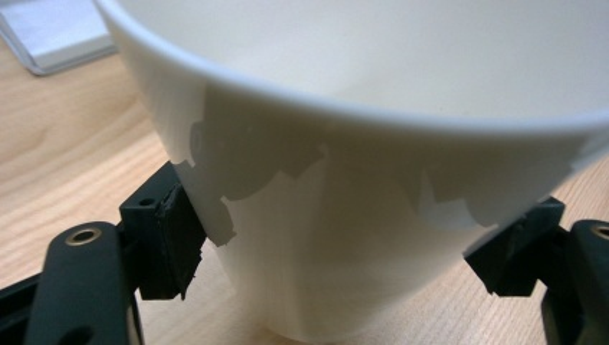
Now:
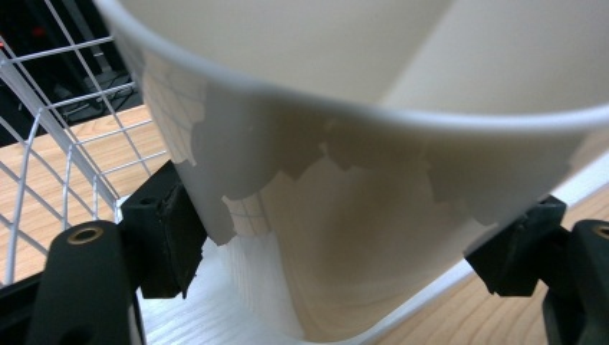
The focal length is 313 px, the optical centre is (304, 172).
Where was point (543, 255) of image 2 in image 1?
on the gripper
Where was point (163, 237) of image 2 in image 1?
on the gripper
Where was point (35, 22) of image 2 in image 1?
out of view
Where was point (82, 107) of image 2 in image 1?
out of view
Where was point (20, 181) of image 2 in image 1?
out of view
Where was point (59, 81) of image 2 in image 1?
out of view
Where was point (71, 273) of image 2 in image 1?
on the gripper
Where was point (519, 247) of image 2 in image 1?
on the gripper
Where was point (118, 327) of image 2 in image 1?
on the gripper
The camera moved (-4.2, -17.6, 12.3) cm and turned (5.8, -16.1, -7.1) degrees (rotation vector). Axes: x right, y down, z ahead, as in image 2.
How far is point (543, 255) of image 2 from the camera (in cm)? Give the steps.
Match in image 1: it moves with the camera, so can't triangulate
Depth: about 7.5 cm
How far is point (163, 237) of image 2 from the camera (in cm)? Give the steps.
Match in image 1: it moves with the camera, so can't triangulate
Depth: about 7.2 cm
